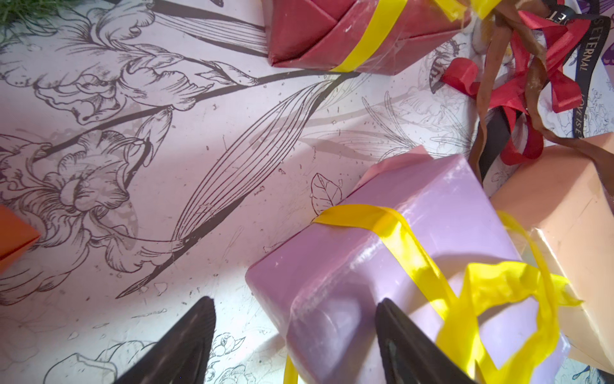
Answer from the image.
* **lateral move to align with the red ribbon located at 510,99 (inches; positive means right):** 10
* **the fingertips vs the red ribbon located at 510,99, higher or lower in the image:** lower
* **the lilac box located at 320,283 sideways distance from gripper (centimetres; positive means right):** 1
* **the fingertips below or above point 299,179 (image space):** below
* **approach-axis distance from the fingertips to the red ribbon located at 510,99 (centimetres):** 20
